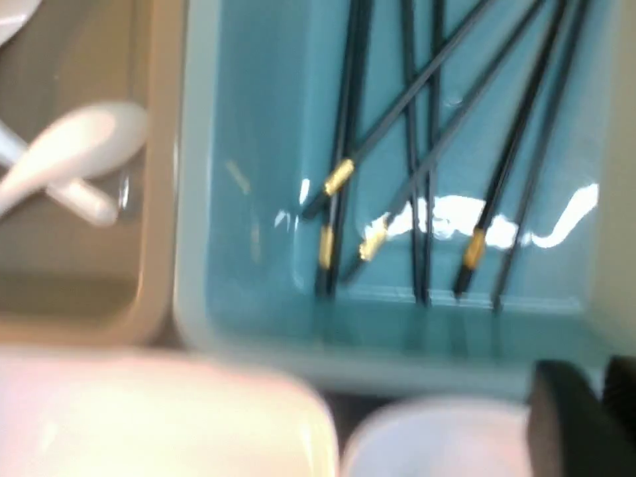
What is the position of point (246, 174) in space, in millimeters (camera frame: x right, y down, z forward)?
(-33, -30, 288)

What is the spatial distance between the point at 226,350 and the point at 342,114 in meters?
0.150

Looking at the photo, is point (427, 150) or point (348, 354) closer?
point (348, 354)

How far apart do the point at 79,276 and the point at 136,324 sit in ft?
0.373

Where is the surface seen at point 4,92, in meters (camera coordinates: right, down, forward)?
(-0.180, -0.084, 0.365)

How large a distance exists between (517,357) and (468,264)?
85mm

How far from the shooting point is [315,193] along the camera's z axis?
0.341 meters

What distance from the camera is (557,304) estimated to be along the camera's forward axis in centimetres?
32.1

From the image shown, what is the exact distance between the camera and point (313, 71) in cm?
34.1

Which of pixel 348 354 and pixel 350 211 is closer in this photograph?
pixel 348 354

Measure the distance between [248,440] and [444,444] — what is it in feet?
0.359

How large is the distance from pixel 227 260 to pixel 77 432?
6.53 inches

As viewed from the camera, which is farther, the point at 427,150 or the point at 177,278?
the point at 427,150

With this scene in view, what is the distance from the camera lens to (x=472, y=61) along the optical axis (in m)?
0.326

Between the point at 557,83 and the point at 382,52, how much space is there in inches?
3.81

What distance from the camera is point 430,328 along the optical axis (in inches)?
11.26

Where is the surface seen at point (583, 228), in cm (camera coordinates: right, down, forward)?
(14.4, -0.5, 31.6)

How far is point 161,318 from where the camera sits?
262mm

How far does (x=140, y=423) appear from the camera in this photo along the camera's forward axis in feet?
1.160

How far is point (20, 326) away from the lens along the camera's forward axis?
274 millimetres

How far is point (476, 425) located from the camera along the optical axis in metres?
0.324
